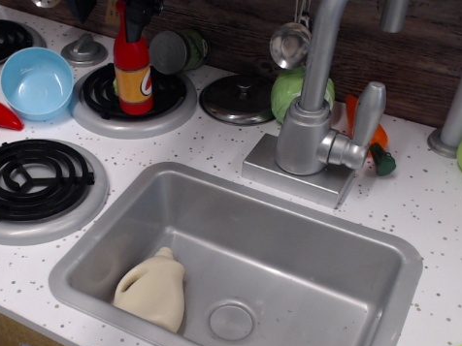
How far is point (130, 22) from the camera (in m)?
0.478
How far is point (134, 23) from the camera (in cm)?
47.7
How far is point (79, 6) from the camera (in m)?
0.509
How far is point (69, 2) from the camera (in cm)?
49.5
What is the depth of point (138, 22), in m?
0.473
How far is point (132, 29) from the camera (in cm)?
48.6
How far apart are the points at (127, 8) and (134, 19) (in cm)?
1.2
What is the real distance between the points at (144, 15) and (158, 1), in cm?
1.6
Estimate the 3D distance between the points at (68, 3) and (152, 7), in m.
0.082
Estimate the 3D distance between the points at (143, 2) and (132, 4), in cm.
0.8
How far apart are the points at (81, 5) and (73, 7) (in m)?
0.014
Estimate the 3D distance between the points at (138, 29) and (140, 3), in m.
0.028
